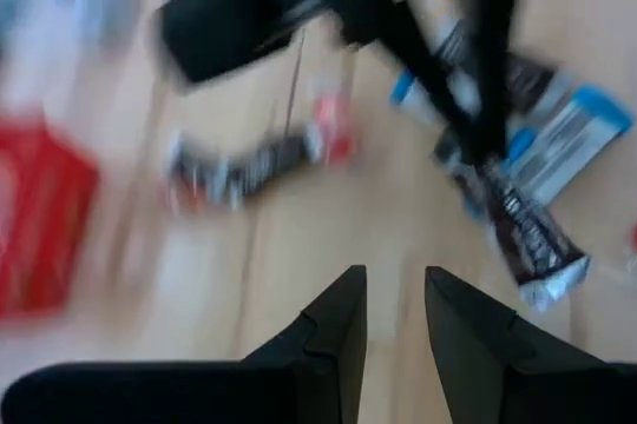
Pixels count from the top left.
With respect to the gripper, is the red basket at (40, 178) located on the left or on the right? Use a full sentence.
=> Measured against the claw, the red basket at (40, 178) lies left.
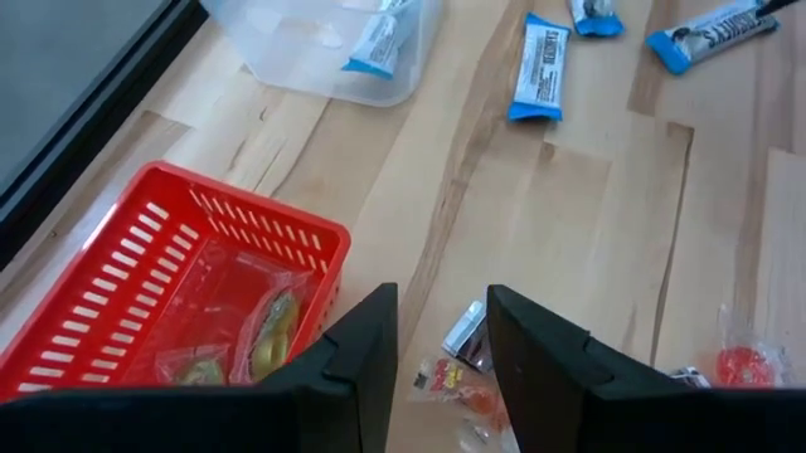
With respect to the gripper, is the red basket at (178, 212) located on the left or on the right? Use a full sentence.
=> Measured against the claw, the red basket at (178, 212) lies left.
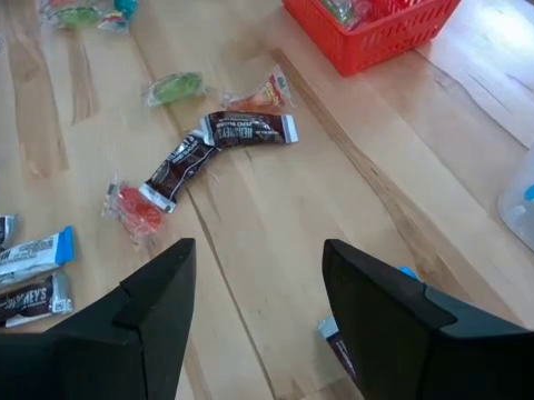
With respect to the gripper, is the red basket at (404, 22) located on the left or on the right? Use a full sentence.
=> Measured against the claw, the red basket at (404, 22) lies right.
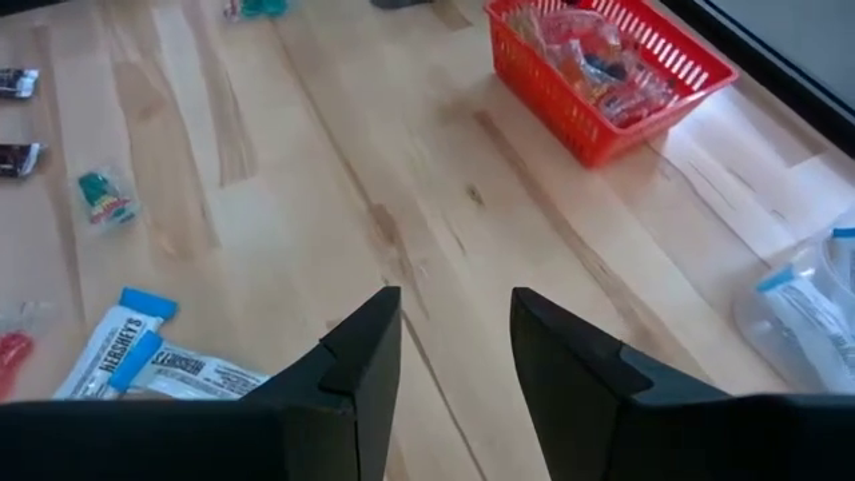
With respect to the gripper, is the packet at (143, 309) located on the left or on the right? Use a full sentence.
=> Measured against the claw, the packet at (143, 309) lies left.
